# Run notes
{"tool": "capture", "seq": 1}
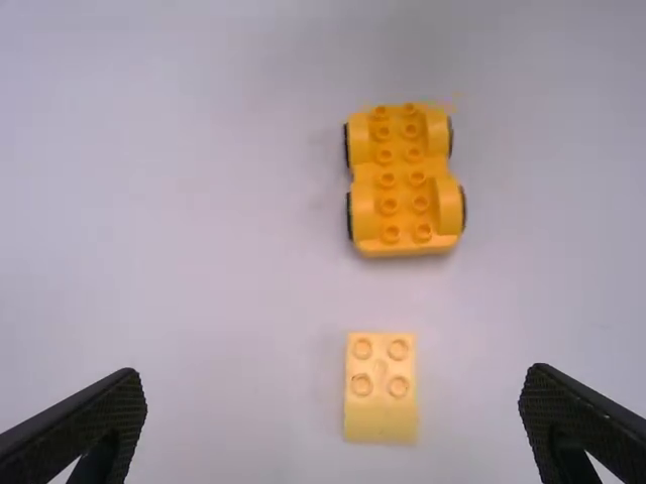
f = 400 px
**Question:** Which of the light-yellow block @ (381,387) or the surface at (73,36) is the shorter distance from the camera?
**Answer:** The light-yellow block @ (381,387).

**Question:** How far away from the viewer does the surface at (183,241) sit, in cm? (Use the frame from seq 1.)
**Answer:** 23.8 cm.

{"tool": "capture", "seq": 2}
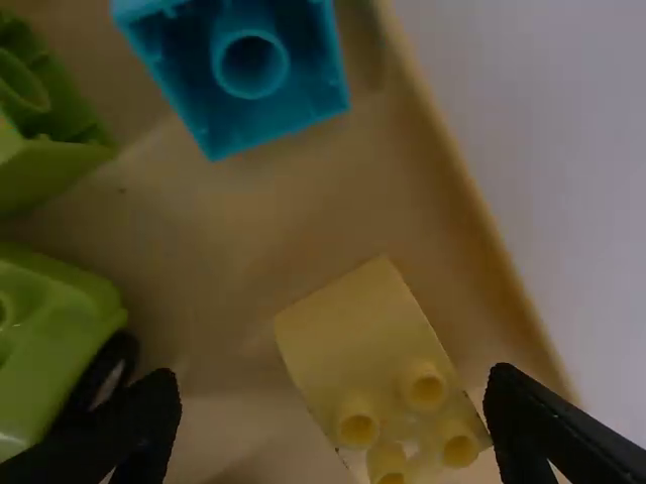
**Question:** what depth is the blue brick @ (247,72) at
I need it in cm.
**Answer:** 7.8 cm.

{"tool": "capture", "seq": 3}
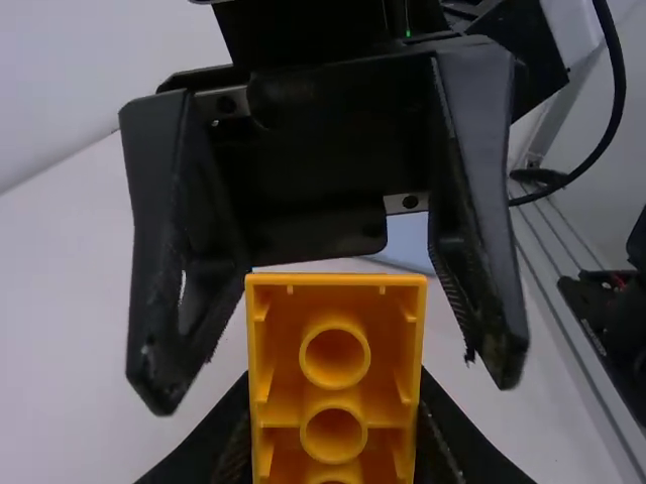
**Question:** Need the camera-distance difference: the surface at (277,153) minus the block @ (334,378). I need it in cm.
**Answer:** 5.1 cm.

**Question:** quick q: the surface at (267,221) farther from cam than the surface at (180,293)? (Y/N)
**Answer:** Y.

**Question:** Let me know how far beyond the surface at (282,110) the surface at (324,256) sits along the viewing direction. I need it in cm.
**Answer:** 3.1 cm.

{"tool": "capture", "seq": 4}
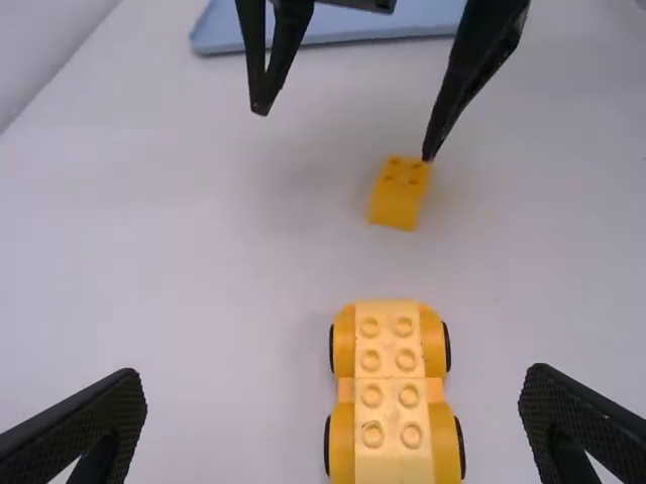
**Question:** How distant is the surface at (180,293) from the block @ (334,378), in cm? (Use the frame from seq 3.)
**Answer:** 3.6 cm.

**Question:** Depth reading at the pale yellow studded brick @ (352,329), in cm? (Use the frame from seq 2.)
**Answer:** 9.2 cm.

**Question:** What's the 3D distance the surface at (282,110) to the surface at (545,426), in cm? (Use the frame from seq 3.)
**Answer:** 37.8 cm.

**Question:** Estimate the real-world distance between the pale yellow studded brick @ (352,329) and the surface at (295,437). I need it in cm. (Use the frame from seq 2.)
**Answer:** 4.2 cm.

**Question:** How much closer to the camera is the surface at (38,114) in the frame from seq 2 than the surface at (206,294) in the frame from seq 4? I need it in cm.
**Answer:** 18.7 cm.

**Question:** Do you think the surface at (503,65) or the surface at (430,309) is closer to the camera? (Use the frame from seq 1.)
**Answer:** The surface at (430,309).

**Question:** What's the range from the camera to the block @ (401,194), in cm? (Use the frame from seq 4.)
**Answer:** 26.1 cm.

